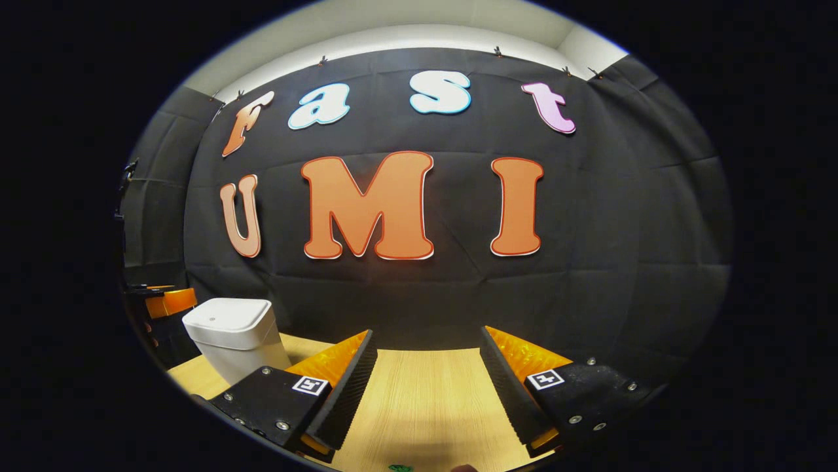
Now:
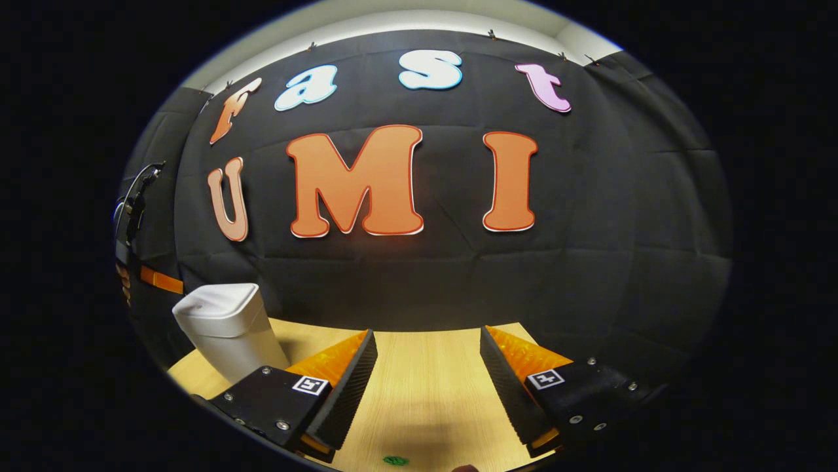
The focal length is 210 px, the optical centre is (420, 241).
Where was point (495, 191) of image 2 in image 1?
[503, 216]
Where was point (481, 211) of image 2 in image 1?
[489, 236]
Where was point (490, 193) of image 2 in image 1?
[497, 219]
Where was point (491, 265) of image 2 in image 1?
[498, 288]
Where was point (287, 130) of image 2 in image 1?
[301, 149]
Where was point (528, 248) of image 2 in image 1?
[534, 271]
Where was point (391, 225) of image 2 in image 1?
[403, 250]
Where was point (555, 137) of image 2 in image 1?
[560, 161]
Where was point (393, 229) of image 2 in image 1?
[404, 253]
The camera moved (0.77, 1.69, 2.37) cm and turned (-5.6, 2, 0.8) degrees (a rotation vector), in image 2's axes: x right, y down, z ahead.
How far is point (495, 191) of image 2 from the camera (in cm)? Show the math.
Match in image 1: (503, 216)
Lens distortion: too large to triangulate
Depth by eye ≈ 51.8 cm
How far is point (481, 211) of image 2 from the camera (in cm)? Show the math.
Match in image 1: (489, 236)
Lens distortion: small
Without the rotation = (489, 236) rotated by (5.6, -2, -0.8) degrees = (481, 215)
Shift in y = 215 - 211 = 4 px, too small to triangulate
Depth by eye ≈ 53.3 cm
